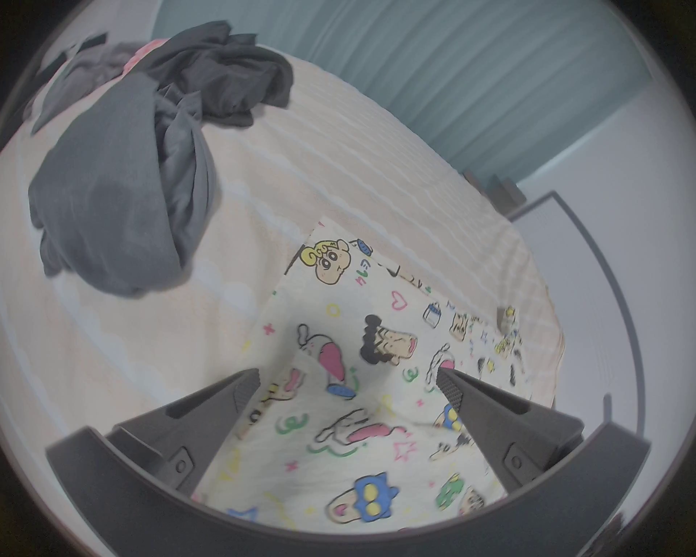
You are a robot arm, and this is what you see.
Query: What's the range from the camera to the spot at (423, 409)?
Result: 14.8 cm
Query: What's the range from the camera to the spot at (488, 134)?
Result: 89.2 cm
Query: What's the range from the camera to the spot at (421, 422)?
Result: 14.1 cm
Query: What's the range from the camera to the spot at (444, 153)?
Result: 110.5 cm
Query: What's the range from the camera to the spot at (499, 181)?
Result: 108.8 cm
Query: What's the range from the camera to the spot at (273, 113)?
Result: 23.2 cm
